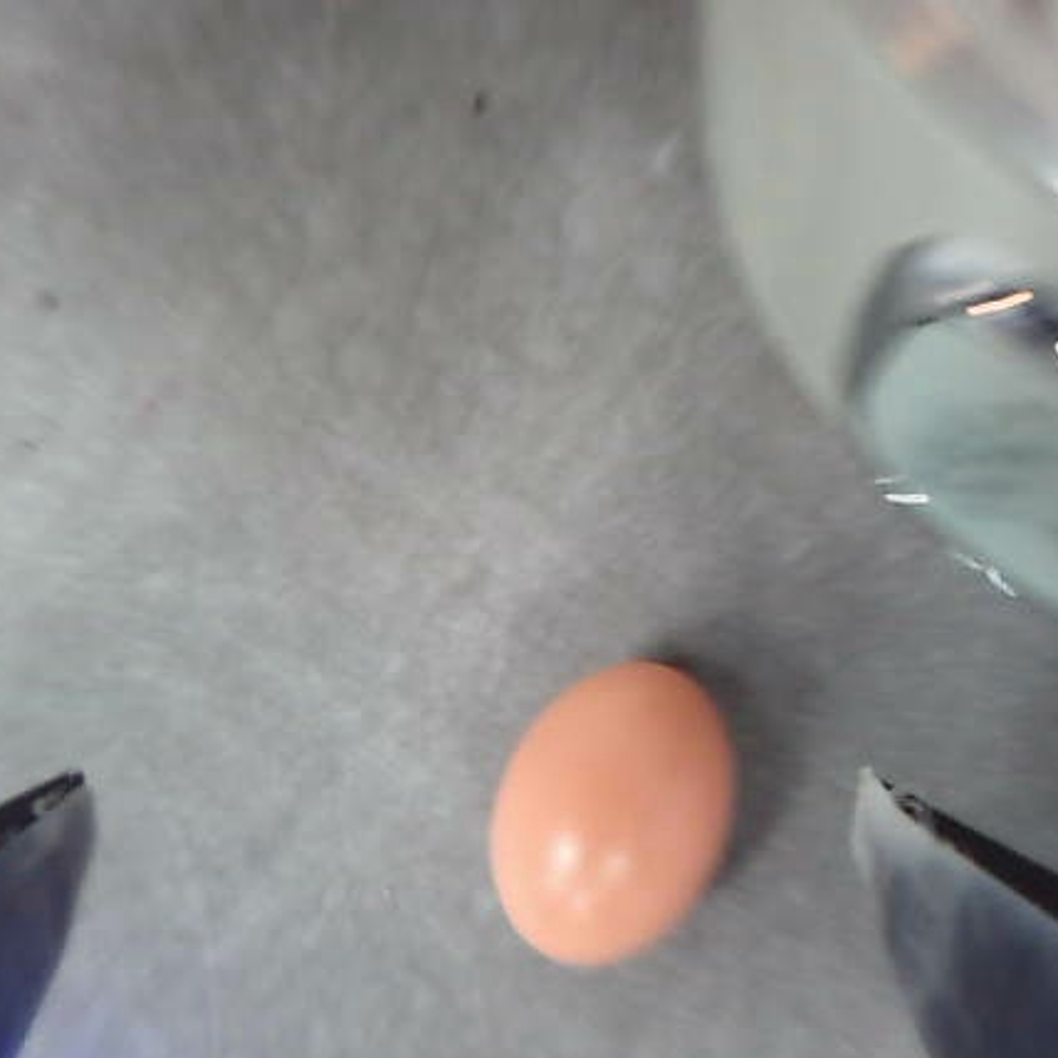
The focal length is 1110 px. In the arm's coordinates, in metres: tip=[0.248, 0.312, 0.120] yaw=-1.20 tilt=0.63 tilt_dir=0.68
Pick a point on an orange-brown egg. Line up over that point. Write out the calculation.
Orange-brown egg: at (616, 814)
Going straight down, the gripper lands at: (581, 821)
Error right in the image ≈ 0.007 m
Error up in the image ≈ 0.002 m
Image right, in the arm's axes = (cos(yaw), sin(yaw)) = (cos(-1.20), sin(-1.20)) = (0.362, -0.932)
Image up, in the arm's axes = (-sin(yaw), cos(yaw)) = (0.932, 0.362)
Move = error right * image right + error up * image up = 0.007 * (0.362, -0.932) + 0.002 * (0.932, 0.362) = (0.004, -0.006) m
New position = tip + move = (0.248, 0.312) + (0.004, -0.006) = (0.252, 0.306) m
Distance to move = sqrt(0.004^2 + (-0.006)^2) = 0.007 m
Already lined up (within 0.02 m)? 0.007 < 0.02, so yes
